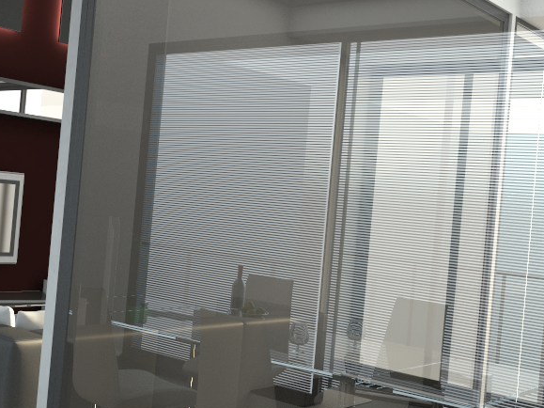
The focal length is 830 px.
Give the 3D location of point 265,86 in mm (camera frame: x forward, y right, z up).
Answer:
(2112, -17, 297)

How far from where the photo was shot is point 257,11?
2.14 meters

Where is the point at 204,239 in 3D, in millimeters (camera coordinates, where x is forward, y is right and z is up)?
(2212, -180, -94)

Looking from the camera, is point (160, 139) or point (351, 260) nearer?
point (351, 260)

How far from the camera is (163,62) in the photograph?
2.34 m

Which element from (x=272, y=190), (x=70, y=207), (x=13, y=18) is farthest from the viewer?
(x=13, y=18)

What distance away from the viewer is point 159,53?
2354 mm

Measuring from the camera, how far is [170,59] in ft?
7.63

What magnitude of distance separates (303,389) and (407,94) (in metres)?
0.73

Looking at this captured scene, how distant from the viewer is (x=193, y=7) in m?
2.28

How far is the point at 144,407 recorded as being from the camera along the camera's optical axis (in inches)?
91.1

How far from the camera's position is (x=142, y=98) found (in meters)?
2.39

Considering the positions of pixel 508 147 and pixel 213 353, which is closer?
pixel 508 147

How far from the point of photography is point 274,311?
2055 mm

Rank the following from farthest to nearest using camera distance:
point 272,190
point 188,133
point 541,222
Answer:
point 188,133 → point 272,190 → point 541,222

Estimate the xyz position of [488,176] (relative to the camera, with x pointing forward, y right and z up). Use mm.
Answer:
(1741, 444, 57)

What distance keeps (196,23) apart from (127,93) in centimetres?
32

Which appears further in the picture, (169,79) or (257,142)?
(169,79)

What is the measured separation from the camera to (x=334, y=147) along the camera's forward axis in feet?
6.48

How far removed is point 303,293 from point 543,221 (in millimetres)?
598

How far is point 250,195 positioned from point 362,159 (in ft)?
1.10

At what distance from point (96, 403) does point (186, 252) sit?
57 cm

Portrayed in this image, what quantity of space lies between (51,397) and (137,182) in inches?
29.3
